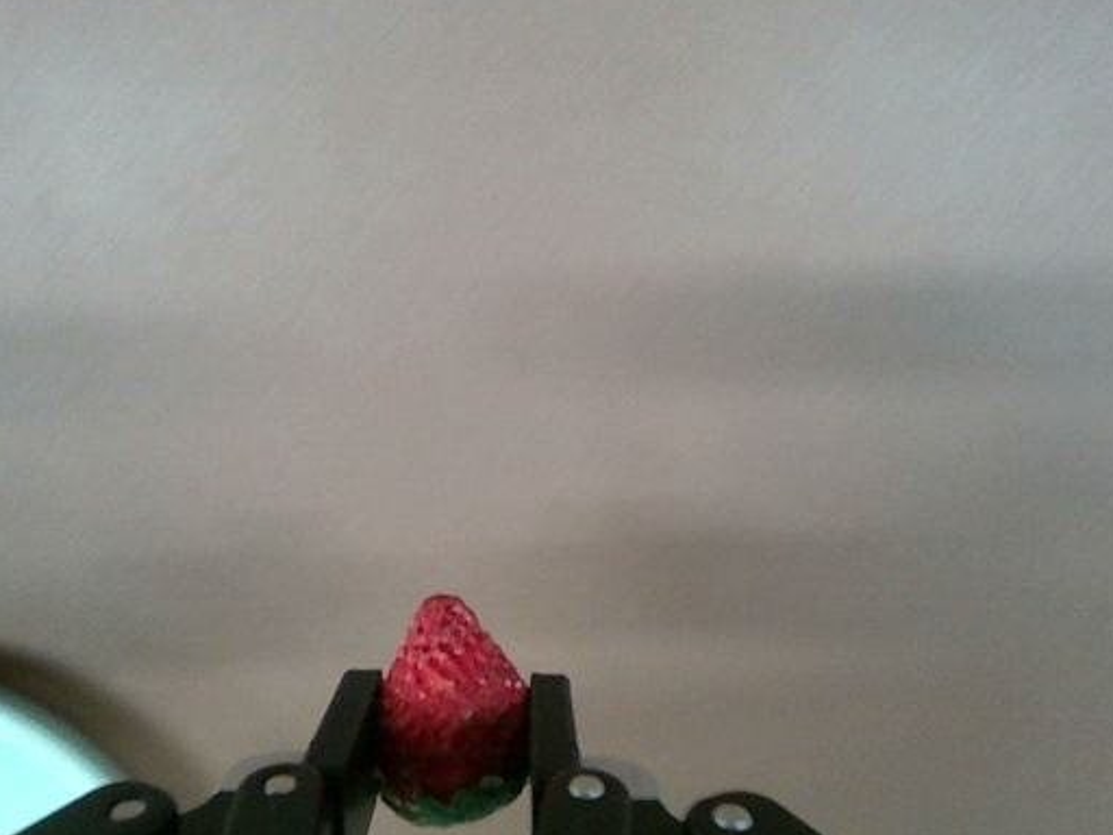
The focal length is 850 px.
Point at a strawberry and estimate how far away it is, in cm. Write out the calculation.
Location: (453, 699)
Opposite edges: (454, 596), (454, 823)
Size in the image = 823 - 596 = 227 px
Actual size ≈ 3.8 cm
Depth = focal length * actual size / size in the image = 850 * 3.8 / 227 = 14.2 cm
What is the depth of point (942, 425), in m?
0.251
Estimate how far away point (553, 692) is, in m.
0.152
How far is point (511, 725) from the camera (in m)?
0.143
